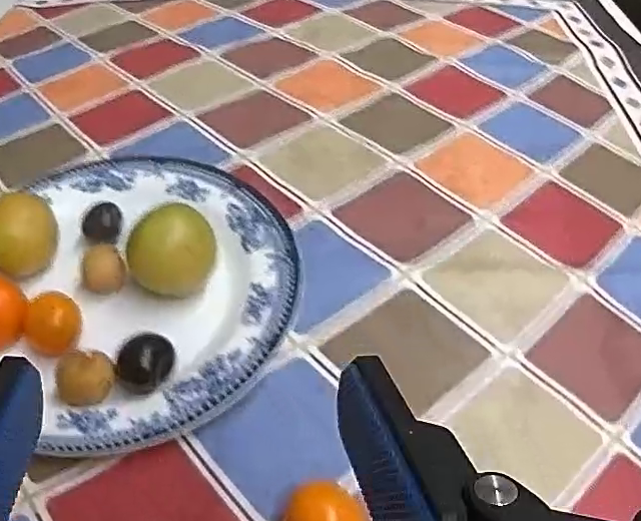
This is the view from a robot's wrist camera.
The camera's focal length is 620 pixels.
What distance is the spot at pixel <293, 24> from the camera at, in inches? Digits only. 23.1
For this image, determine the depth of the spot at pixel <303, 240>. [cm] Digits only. 36.8
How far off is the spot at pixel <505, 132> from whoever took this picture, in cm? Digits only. 45.4
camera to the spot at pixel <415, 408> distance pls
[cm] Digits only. 28.8
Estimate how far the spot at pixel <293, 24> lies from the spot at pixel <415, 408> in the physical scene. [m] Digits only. 0.432
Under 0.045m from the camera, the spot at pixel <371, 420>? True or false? false
